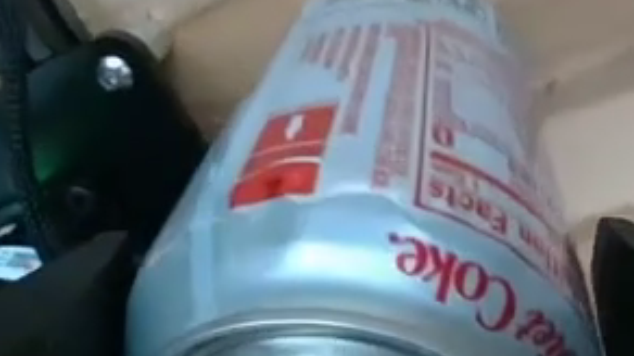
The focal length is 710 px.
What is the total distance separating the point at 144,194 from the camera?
190 millimetres

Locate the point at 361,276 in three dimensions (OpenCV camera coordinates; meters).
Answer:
(0.005, 0.011, 0.082)

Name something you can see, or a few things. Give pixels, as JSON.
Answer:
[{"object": "silver Diet Coke can", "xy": [409, 202]}]

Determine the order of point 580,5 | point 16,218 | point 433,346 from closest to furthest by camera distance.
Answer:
point 433,346, point 580,5, point 16,218

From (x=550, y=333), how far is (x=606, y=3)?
0.366 ft

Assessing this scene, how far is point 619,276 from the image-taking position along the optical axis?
0.098m

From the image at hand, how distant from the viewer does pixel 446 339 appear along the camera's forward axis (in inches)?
3.17

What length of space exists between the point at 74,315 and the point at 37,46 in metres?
0.122

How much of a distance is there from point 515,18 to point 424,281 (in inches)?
4.49

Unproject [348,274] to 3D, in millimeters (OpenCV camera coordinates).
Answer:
(3, 11, 82)

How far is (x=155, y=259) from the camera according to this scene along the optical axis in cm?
9.4

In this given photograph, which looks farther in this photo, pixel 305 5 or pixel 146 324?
pixel 305 5

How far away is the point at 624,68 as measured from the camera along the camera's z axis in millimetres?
180

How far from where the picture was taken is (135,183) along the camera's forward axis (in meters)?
0.188

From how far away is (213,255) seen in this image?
0.087 meters

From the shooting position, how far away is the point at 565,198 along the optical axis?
0.662ft

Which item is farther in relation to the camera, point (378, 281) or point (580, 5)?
point (580, 5)
